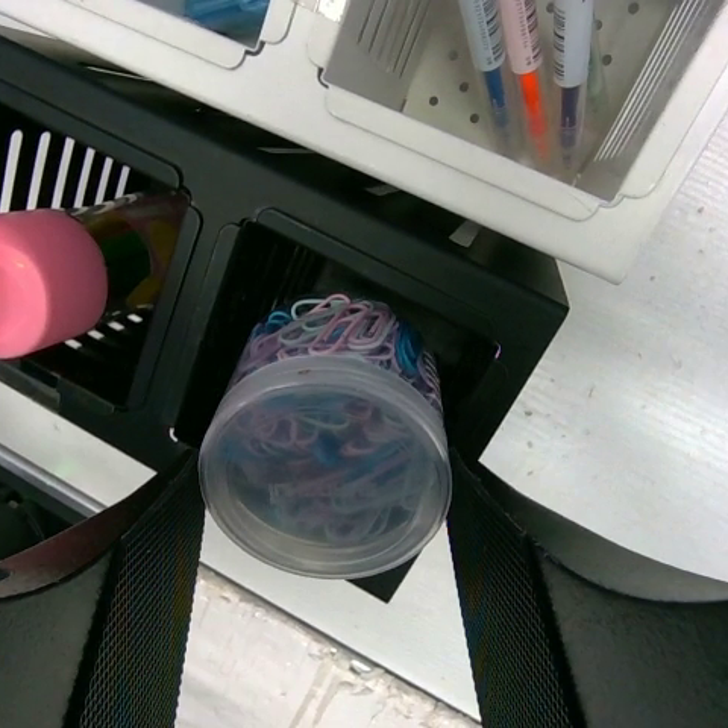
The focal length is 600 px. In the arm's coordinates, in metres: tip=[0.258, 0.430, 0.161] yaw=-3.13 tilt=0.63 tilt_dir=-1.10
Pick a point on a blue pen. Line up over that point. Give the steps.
Blue pen: at (487, 38)
Going straight down, the gripper lands at: (326, 445)
Offset right in the picture ≈ 0.028 m
Offset up in the picture ≈ 0.101 m
Picture right, in the arm's axes = (cos(yaw), sin(yaw)) = (cos(-3.13), sin(-3.13)) = (-1.000, -0.012)
Picture up, in the arm's axes = (-sin(yaw), cos(yaw)) = (0.012, -1.000)
Move = offset right × picture right + offset up × picture up = 0.028 × (-1.000, -0.012) + 0.101 × (0.012, -1.000) = (-0.027, -0.101) m
New position = tip + move = (0.258, 0.430) + (-0.027, -0.101) = (0.231, 0.329) m
Distance to move = √((-0.027)² + (-0.101)²) = 0.105 m
Lined up already (within 0.02 m)? 0.105 ≥ 0.02, so no
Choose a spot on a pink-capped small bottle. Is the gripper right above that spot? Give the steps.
Pink-capped small bottle: at (28, 279)
Going straight down, the gripper lands at: (326, 445)
Offset right in the picture ≈ -0.085 m
Offset up in the picture ≈ 0.038 m
Picture right, in the arm's axes = (cos(yaw), sin(yaw)) = (cos(-3.13), sin(-3.13)) = (-1.000, -0.012)
Picture up, in the arm's axes = (-sin(yaw), cos(yaw)) = (0.012, -1.000)
Move = offset right × picture right + offset up × picture up = -0.085 × (-1.000, -0.012) + 0.038 × (0.012, -1.000) = (0.085, -0.037) m
New position = tip + move = (0.258, 0.430) + (0.085, -0.037) = (0.343, 0.393) m
Distance to move = √(0.085² + (-0.037)²) = 0.093 m
Lined up (within 0.02 m)? 0.093 ≥ 0.02, so no
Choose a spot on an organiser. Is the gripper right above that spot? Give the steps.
Organiser: at (342, 67)
Going straight down, the gripper lands at: (326, 445)
Offset right in the picture ≈ -0.003 m
Offset up in the picture ≈ 0.089 m
Picture right, in the arm's axes = (cos(yaw), sin(yaw)) = (cos(-3.13), sin(-3.13)) = (-1.000, -0.012)
Picture up, in the arm's axes = (-sin(yaw), cos(yaw)) = (0.012, -1.000)
Move = offset right × picture right + offset up × picture up = -0.003 × (-1.000, -0.012) + 0.089 × (0.012, -1.000) = (0.004, -0.089) m
New position = tip + move = (0.258, 0.430) + (0.004, -0.089) = (0.262, 0.341) m
Distance to move = √(0.004² + (-0.089)²) = 0.089 m
Lined up (within 0.02 m)? 0.089 ≥ 0.02, so no
